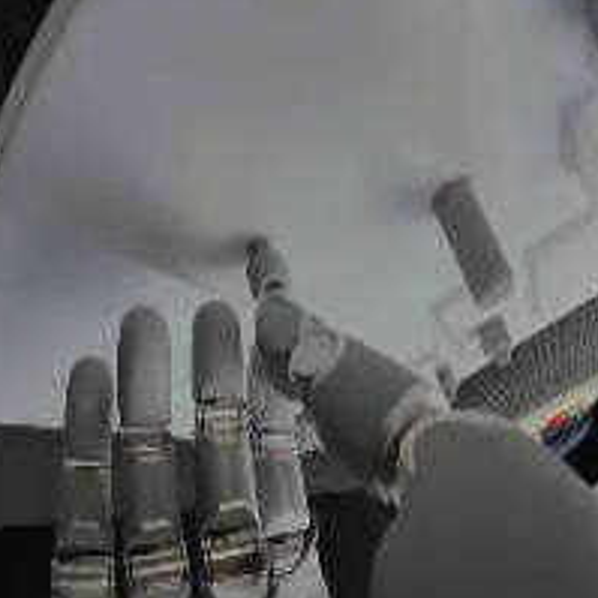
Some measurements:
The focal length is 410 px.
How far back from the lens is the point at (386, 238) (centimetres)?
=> 16.1
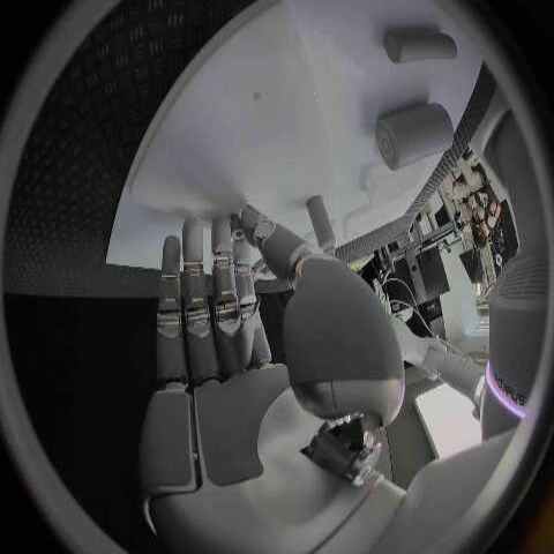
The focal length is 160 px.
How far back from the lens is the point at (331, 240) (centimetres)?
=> 12.2
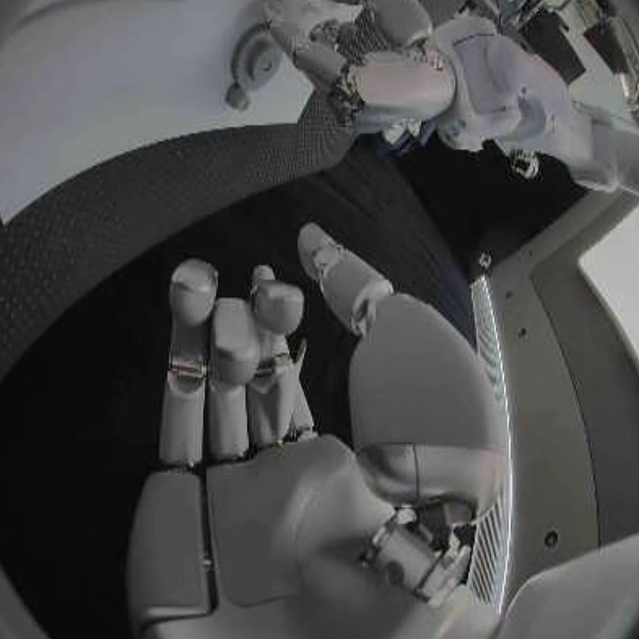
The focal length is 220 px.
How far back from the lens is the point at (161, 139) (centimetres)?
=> 14.1
